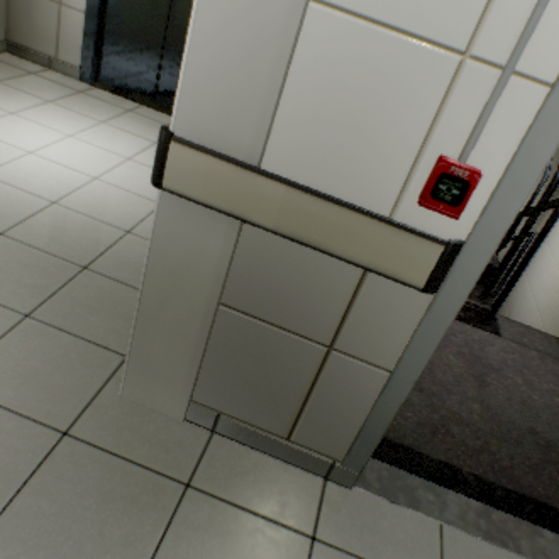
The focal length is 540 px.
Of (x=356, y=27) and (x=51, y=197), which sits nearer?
(x=356, y=27)

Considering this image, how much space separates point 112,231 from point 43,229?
1.29 feet

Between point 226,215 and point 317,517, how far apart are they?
1.19m

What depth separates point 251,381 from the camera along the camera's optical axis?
2.07 m

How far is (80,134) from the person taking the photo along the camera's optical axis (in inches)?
170

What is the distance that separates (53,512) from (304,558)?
87 cm

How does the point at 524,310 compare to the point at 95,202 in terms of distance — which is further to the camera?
the point at 524,310

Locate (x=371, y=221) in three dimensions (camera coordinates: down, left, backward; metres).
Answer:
(-0.17, -0.27, -1.61)

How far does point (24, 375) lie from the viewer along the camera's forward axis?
85.7 inches

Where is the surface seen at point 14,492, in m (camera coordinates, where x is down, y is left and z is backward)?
(0.71, 0.88, -1.76)

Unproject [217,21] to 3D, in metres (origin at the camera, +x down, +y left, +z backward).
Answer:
(-0.69, 0.17, -1.48)

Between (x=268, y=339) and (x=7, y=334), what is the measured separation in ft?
3.94

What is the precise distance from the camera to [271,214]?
168cm

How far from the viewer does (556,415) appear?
3.06m

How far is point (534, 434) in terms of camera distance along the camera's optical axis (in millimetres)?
2859

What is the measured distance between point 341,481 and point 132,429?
2.84 ft

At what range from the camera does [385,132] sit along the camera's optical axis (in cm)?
154

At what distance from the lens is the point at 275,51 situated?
1483 millimetres

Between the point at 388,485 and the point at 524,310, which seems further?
the point at 524,310

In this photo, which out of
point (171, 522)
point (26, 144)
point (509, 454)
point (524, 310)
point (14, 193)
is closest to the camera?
point (171, 522)

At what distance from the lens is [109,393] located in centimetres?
223

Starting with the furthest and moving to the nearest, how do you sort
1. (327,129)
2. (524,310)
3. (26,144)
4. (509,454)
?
(524,310)
(26,144)
(509,454)
(327,129)

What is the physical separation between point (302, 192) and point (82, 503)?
4.16 ft
